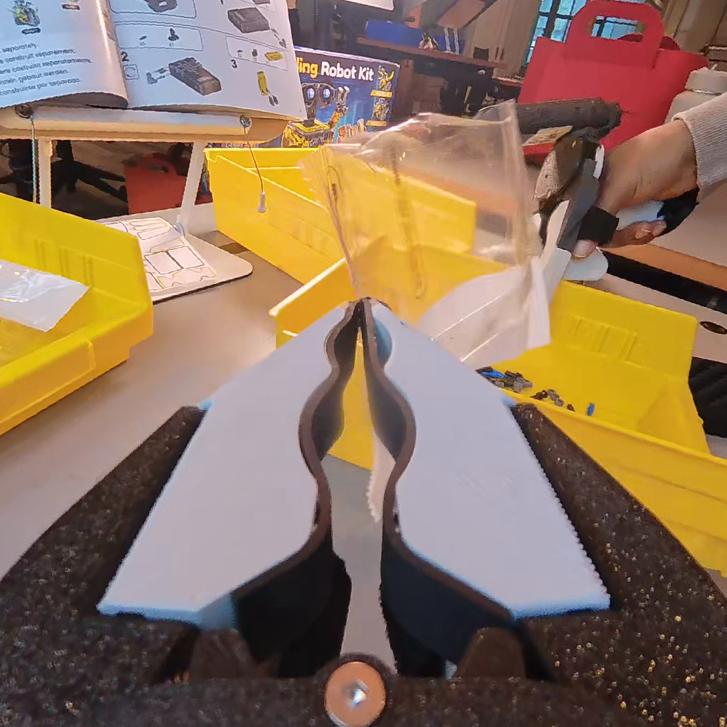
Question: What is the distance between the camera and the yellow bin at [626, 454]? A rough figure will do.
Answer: 266 millimeters

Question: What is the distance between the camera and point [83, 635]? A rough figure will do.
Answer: 61 millimeters

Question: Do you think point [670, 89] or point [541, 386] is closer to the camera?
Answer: point [541, 386]

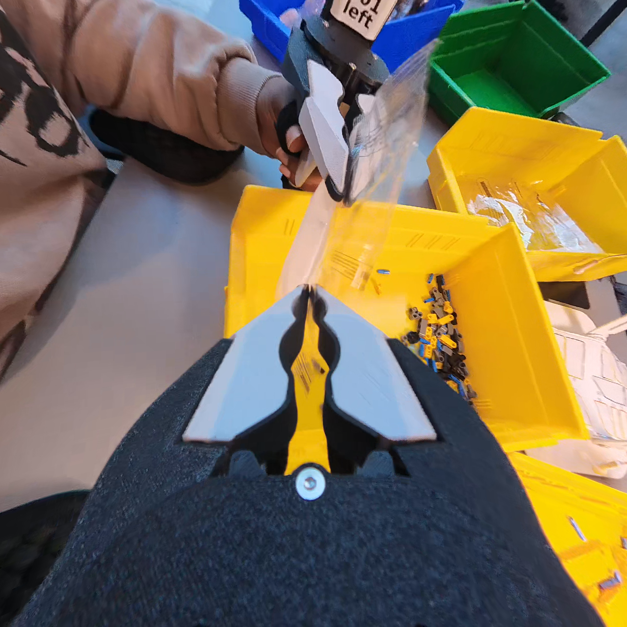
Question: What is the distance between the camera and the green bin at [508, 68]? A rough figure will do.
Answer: 567 millimeters

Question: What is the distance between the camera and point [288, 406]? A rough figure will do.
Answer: 71 millimeters

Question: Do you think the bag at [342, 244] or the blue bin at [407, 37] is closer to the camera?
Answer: the bag

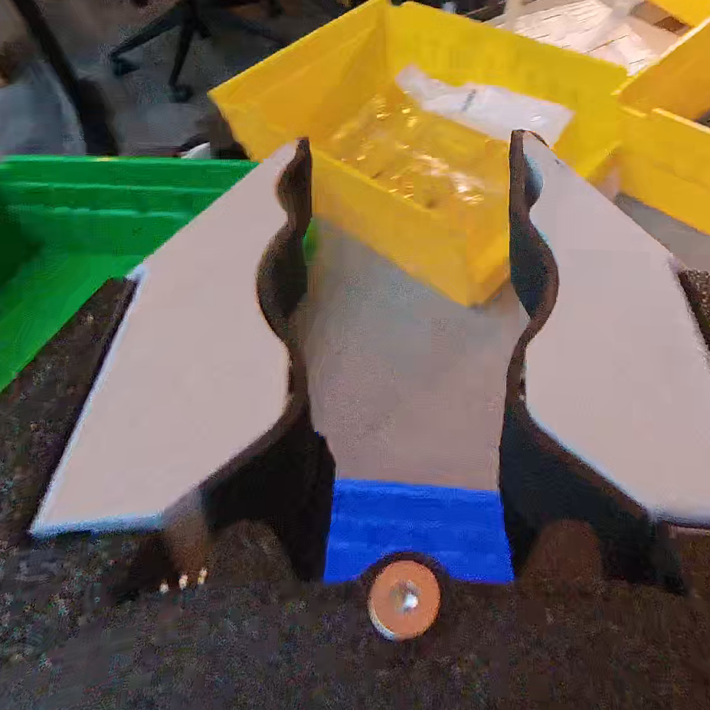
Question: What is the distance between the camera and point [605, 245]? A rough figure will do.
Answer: 96 millimeters

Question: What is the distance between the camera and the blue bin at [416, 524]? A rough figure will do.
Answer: 304 millimeters

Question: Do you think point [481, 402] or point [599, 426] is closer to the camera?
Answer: point [599, 426]

